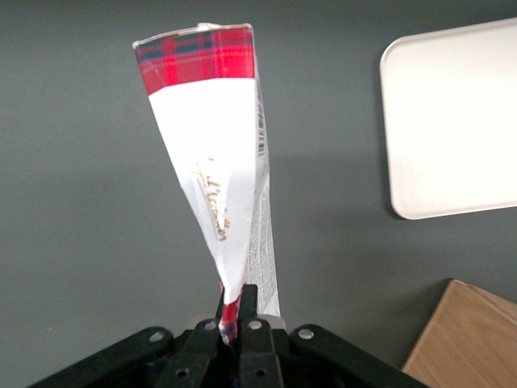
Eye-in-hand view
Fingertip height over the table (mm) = 337
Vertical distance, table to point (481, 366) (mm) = 123
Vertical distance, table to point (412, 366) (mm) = 21
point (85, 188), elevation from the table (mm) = 0
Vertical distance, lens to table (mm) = 489
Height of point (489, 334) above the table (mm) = 108
